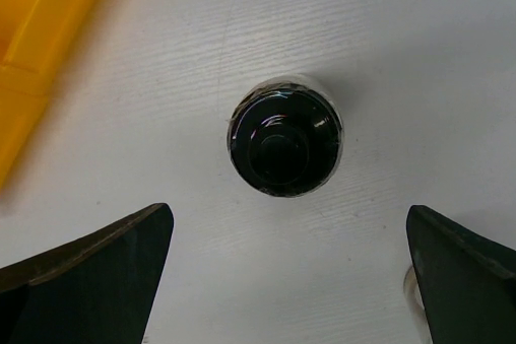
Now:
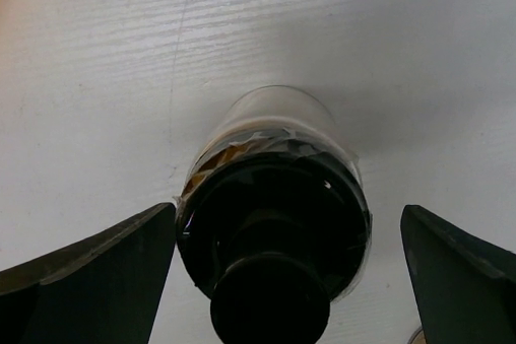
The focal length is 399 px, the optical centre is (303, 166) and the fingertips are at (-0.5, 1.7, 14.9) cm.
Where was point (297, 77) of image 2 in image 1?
[305, 66]
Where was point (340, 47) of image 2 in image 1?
[335, 43]
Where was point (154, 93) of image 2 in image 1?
[206, 83]
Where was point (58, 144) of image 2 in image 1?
[141, 123]
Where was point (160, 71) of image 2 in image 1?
[211, 68]
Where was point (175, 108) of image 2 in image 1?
[221, 93]
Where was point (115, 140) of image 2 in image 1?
[179, 118]
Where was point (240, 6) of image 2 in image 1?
[264, 20]
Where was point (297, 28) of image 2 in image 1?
[303, 33]
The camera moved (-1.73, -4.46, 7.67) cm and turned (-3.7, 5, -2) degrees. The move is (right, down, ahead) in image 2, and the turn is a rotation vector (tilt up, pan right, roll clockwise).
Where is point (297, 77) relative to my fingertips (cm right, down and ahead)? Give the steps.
Same point in image 1: (305, 66)
Lens distortion: small
Without the rotation = (305, 66) rotated by (3.7, -5, 2) degrees = (274, 37)
Shift in y = 37 − 77 = -40 px
Pixels from centre = 37 − 166 = -129 px
Depth = (focal length × move down − pixels from centre × move ahead) ÷ shift = (399 × (-4.46) − (-129) × 7.67) ÷ (-40) = (-1779.54 − (-989.43)) ÷ (-40) = -790.11 ÷ (-40) = 19.8 cm
Right of the camera = (x − centre x) × depth ÷ focal length = (297 − 303) × 19.8 ÷ 399 = -0.3 cm
Down from the camera = (y − centre y) × depth ÷ focal length = (77 − 166) × 19.8 ÷ 399 = -4.4 cm
From the fingertips = (right, down, depth) − fingertips = (-0.3, -4.4, 19.8) − (-0.5, 1.7, 14.9) = (0.2, -6.1, 4.9) cm
Between the fingers? no
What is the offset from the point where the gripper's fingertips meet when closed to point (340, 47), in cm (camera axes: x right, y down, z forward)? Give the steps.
Same point in image 1: (335, 43)
Lens distortion: small
Without the rotation = (335, 43) rotated by (3.7, -5, 2) degrees = (305, 15)
Shift in x = 305 − 340 = -35 px
Pixels from centre = 305 − 303 = 2 px
Depth = (focal length × move right − pixels from centre × move ahead) ÷ shift = (399 × (-1.73) − 2 × 7.67) ÷ (-35) = (-690.27 − 15.34) ÷ (-35) = -705.61 ÷ (-35) = 20.2 cm
Right of the camera = (x − centre x) × depth ÷ focal length = (340 − 303) × 20.2 ÷ 399 = 1.9 cm
Down from the camera = (y − centre y) × depth ÷ focal length = (47 − 166) × 20.2 ÷ 399 = -6.0 cm
From the fingertips = (right, down, depth) − fingertips = (1.9, -6.0, 20.2) − (-0.5, 1.7, 14.9) = (2.4, -7.7, 5.3) cm
Between the fingers? no
